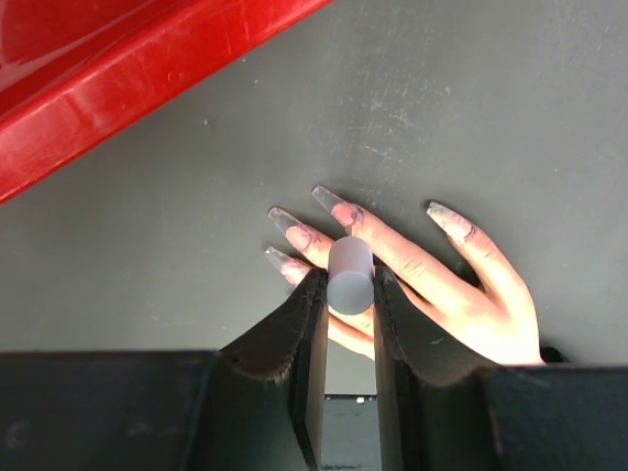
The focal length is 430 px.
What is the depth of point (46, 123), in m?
0.087
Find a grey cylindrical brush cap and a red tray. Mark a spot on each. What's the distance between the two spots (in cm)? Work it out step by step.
Grey cylindrical brush cap: at (350, 267), depth ≈ 13.4 cm
Red tray: at (98, 40), depth ≈ 14.2 cm
Offset across the image ≈ 11.3 cm
Depth offset = 14.2 − 13.4 = 0.8 cm
Total distance = √(offset across the image² + depth offset²) = √(11.3² + 0.8²) = 11.3 cm
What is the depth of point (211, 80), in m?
0.164
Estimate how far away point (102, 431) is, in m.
0.031
